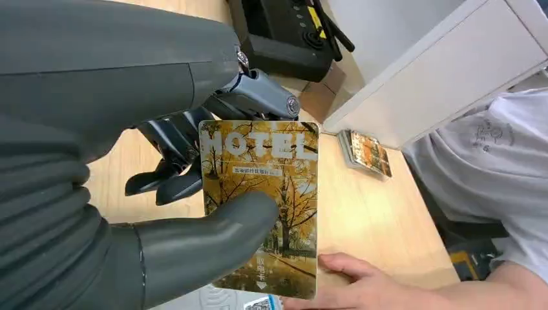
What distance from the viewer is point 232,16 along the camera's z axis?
395mm

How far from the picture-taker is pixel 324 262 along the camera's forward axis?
271 mm

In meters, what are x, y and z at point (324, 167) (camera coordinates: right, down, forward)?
(0.065, 0.013, 0.353)

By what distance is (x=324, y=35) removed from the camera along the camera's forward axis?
399 mm

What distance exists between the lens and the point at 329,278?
27.3 centimetres

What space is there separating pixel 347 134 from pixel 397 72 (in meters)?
0.111

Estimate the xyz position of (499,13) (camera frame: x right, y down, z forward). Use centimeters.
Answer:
(20.6, -13.1, 25.4)

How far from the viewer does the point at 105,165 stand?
0.655 ft

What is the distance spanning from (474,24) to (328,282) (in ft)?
0.921

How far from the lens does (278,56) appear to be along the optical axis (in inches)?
13.62

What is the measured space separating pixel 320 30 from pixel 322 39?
0.057 ft

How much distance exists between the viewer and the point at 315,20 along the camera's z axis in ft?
1.355

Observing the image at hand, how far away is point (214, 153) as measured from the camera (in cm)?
13.5

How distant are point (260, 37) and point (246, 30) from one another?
18 millimetres

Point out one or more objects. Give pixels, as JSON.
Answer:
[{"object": "card", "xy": [268, 187]}]

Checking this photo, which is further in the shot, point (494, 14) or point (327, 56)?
point (327, 56)
